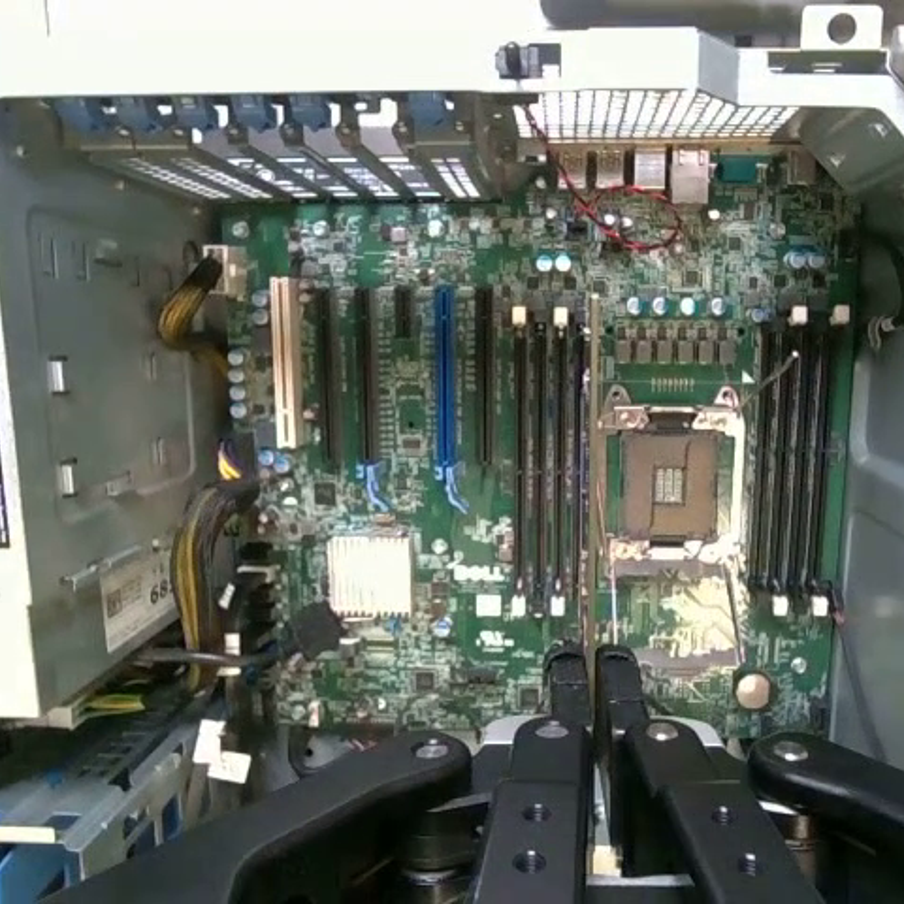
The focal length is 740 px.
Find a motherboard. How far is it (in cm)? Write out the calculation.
Location: (532, 434)
Edge pixels: (255, 463), (844, 443)
Apparent span = √((844 − 255)² + (463 − 443)²) = 589 px
Actual span ≈ 30.6 cm
Distance from the camera = focal length × actual span / apparent span = 740 × 30.6 / 589 = 38.4 cm
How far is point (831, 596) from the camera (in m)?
0.380
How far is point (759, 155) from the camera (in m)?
0.350
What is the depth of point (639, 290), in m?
0.373
